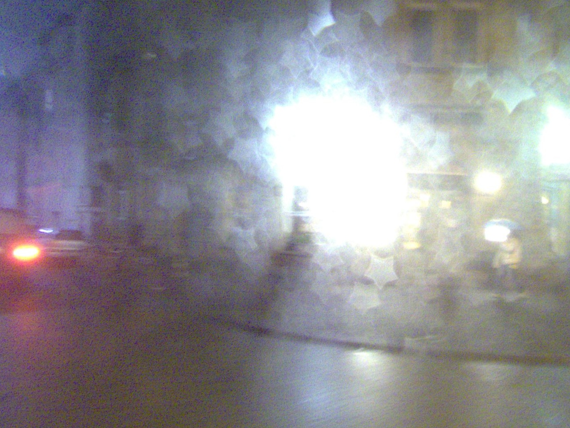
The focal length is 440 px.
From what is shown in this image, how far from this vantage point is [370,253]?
38.0 feet

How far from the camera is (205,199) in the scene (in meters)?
17.4

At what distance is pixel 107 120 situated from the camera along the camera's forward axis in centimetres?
2451

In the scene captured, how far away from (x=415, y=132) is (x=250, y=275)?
5.98 m

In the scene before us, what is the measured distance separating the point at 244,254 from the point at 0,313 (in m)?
8.10

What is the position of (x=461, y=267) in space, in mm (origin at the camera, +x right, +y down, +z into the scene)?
(4844, 1403, 11658)

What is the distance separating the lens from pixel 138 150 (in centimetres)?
2245

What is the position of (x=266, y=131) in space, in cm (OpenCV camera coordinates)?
(-56, -253, 1435)

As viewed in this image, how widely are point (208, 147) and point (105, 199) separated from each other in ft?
37.6

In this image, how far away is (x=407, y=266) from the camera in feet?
38.9

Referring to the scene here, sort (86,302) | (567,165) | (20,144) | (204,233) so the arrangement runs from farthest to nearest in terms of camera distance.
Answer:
(20,144)
(204,233)
(567,165)
(86,302)

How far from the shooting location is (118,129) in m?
23.2

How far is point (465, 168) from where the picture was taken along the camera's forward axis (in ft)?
37.7

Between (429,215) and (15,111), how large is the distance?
1829 inches

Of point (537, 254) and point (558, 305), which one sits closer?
point (558, 305)

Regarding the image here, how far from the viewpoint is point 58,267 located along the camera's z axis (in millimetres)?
17425

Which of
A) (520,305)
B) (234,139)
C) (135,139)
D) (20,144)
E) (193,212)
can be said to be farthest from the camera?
(20,144)

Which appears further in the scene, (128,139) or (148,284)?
(128,139)

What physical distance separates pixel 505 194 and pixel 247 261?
328 inches

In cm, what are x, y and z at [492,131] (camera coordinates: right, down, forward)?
(526, -201, 1075)

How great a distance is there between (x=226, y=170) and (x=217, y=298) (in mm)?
8238

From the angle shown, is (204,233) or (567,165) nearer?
(567,165)

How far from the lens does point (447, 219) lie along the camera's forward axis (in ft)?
38.5
